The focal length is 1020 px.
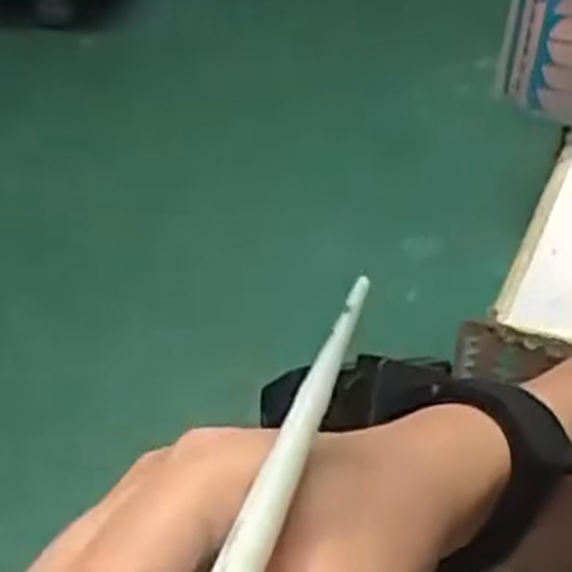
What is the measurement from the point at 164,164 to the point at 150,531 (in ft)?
4.075

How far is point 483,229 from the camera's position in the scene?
4.759 ft

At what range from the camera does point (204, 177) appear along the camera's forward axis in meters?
1.401

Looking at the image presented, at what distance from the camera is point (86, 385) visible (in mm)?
1537

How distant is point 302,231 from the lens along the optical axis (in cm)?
144.3

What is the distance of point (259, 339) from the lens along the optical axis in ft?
5.071

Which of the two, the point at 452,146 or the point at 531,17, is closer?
the point at 531,17

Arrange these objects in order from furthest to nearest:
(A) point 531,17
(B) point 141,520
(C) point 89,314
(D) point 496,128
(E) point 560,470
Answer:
1. (C) point 89,314
2. (D) point 496,128
3. (A) point 531,17
4. (E) point 560,470
5. (B) point 141,520

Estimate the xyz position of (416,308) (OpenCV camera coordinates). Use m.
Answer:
(0.194, 0.033, 1.505)

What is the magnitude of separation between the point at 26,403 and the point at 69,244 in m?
0.269

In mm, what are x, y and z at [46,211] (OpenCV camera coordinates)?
(-326, -101, 1400)

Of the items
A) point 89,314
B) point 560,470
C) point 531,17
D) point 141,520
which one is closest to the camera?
point 141,520

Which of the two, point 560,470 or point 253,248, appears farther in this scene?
point 253,248

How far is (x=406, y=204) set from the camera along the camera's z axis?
142.4 cm

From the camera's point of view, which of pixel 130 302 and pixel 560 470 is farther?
pixel 130 302

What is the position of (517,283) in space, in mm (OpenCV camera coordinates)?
(167, -2, 730)

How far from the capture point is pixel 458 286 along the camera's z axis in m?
1.496

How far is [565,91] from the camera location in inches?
33.27

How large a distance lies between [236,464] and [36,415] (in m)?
1.380

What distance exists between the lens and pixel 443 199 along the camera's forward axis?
55.71 inches

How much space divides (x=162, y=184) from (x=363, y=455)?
1172 millimetres

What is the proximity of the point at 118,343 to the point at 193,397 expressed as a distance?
0.145m

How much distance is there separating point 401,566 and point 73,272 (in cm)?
125.9
